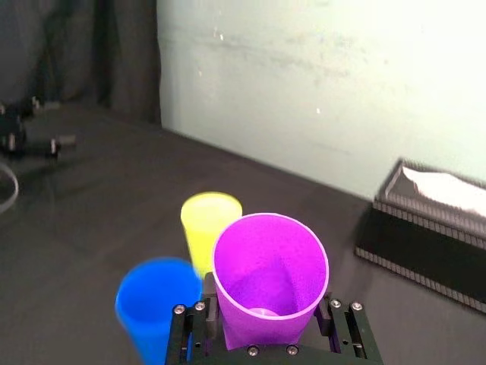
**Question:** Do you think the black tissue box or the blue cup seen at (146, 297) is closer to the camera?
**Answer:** The blue cup

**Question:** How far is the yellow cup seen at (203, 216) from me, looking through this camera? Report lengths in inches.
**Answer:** 12.6 inches

